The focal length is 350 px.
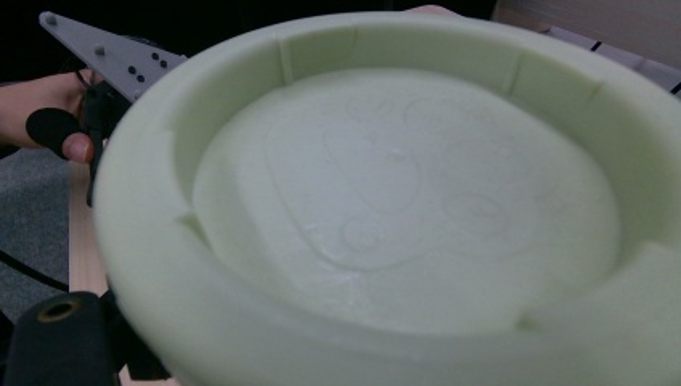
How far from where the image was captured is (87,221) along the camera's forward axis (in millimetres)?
306

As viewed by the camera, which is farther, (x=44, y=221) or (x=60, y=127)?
(x=44, y=221)

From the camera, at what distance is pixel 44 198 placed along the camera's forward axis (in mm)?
1288

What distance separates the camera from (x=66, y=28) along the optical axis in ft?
0.702

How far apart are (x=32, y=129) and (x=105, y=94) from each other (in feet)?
0.198

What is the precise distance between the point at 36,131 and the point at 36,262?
1.147m

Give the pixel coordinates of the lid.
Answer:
(402, 209)

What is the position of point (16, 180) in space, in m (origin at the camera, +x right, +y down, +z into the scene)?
(-1.259, -0.045, 1.352)

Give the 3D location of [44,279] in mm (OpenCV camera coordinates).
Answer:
(-473, 138, 554)

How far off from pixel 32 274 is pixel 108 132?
448 millimetres

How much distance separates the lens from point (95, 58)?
8.71 inches

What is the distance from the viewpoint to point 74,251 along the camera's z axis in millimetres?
282

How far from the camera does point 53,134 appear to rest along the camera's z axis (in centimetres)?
25.1

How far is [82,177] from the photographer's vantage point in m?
0.345

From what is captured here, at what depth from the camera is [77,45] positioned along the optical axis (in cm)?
21.6
